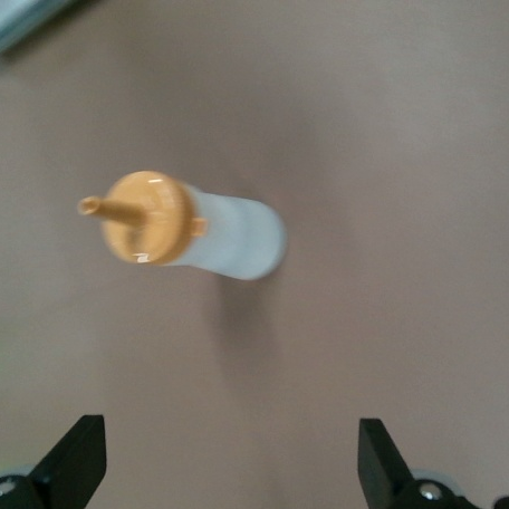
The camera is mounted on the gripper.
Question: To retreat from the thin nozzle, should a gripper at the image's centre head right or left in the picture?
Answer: Right.

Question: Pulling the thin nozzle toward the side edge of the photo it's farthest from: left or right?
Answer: Right.

